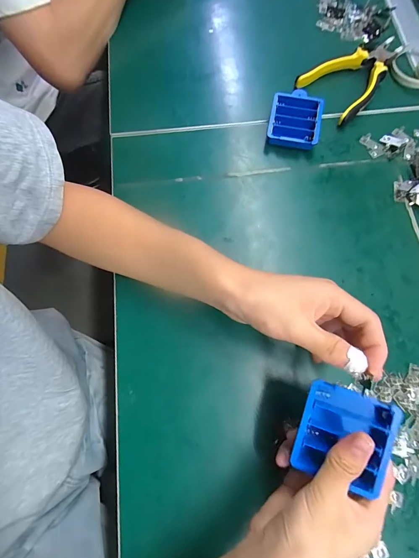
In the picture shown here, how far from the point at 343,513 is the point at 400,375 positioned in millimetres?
162

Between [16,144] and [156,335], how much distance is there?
0.22 meters

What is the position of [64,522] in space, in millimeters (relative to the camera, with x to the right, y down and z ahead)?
(-202, 339, 400)

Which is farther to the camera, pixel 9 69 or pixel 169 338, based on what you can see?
pixel 9 69

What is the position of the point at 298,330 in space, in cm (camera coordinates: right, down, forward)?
(6.9, 4.0, 22.3)

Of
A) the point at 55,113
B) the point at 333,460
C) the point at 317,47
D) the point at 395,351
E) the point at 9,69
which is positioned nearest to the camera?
the point at 333,460

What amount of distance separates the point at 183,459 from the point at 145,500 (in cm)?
4.6

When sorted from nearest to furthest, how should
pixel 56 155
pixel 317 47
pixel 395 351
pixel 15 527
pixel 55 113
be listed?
pixel 56 155 → pixel 395 351 → pixel 15 527 → pixel 317 47 → pixel 55 113

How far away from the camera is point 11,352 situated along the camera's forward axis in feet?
0.90

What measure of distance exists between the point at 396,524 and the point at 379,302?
214mm

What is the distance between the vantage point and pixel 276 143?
0.38m

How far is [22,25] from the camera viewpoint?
0.36m

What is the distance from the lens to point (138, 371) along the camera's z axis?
12.14 inches

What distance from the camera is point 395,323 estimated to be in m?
0.32

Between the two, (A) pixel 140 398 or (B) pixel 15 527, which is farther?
(B) pixel 15 527

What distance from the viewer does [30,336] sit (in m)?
0.27

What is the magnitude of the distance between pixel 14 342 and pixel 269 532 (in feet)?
0.86

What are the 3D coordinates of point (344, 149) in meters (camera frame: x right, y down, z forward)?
(0.181, -0.174, 0.384)

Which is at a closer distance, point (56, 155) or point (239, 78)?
point (56, 155)

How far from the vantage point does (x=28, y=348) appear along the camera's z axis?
27.4cm

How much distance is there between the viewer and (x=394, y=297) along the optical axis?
13.09 inches

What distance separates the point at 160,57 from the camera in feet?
1.63

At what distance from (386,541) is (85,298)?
107.2 cm
